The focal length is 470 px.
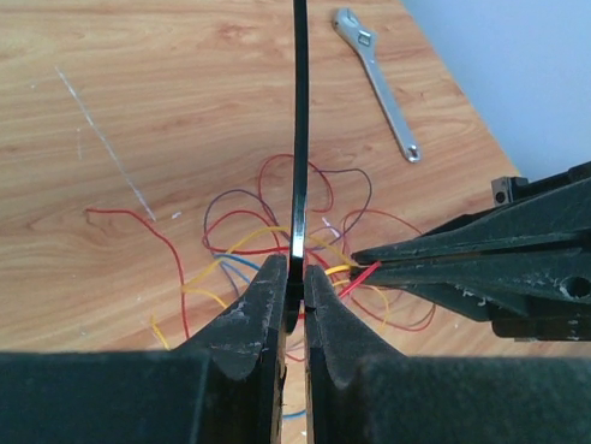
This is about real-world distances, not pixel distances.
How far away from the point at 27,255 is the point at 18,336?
58 millimetres

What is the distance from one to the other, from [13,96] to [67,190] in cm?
9.5

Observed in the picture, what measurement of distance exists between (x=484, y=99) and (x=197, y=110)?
20.84 inches

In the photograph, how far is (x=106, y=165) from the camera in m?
0.393

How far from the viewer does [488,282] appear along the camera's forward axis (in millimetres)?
173

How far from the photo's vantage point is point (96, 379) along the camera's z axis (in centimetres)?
3.4

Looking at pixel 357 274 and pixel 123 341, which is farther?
pixel 123 341

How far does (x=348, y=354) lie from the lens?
3.07 inches

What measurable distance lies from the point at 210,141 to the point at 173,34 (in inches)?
5.41

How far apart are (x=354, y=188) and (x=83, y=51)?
30.4 cm

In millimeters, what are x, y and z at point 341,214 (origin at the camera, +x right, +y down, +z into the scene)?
(48, -8, 493)

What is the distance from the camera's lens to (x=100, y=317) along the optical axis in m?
0.338

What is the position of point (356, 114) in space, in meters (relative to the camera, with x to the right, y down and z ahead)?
(0.075, -0.132, 0.578)

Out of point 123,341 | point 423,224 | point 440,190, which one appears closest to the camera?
point 123,341

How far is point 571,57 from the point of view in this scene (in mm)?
667

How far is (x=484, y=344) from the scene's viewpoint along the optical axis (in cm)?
50.4

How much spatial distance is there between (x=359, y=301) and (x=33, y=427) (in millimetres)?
433

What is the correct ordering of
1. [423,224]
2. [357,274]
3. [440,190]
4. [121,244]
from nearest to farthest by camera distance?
1. [357,274]
2. [121,244]
3. [423,224]
4. [440,190]

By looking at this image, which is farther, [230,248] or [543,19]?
[543,19]

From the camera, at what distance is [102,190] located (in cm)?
38.2

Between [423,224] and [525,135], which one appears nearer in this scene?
[423,224]

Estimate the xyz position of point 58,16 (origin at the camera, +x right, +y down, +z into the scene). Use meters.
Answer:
(-0.225, -0.195, 0.437)

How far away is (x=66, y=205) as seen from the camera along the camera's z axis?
363mm
